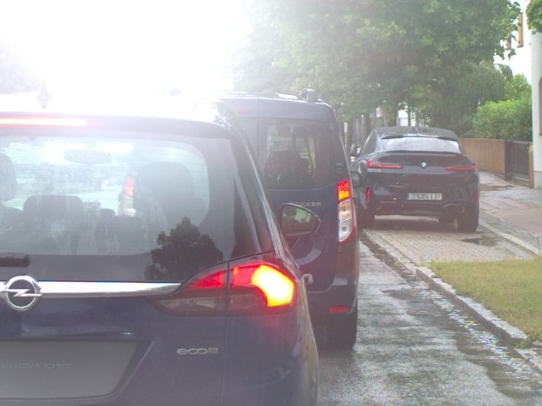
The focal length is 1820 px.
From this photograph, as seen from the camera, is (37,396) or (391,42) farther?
(391,42)

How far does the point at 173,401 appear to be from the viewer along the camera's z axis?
210 inches

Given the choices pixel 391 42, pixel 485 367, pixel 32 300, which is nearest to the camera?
pixel 32 300

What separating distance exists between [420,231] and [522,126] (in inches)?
1220

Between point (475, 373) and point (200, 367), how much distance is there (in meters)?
6.53

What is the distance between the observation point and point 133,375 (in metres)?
5.31

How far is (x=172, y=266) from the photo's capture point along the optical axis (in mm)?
5361

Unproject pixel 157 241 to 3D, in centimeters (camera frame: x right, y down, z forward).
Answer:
(-35, 12, 556)

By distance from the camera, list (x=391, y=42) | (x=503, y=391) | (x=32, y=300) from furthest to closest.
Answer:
(x=391, y=42)
(x=503, y=391)
(x=32, y=300)

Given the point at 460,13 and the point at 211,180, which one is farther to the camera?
the point at 460,13

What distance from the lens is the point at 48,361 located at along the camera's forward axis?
5327 millimetres

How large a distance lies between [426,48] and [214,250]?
35.1m

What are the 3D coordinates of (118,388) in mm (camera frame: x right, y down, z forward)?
(-444, 537, 5303)

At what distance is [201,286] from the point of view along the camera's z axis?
5.28 m

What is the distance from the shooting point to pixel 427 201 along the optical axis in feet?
91.3

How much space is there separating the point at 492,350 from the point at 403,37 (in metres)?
25.7

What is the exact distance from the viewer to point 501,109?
210 ft

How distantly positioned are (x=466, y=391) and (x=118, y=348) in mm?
5834

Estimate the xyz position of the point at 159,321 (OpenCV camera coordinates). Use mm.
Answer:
(-333, 351, 5419)

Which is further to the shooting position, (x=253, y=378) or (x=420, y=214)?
(x=420, y=214)

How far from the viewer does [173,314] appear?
528 centimetres

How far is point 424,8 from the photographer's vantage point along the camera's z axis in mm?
40194

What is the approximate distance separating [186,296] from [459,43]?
34.4 metres
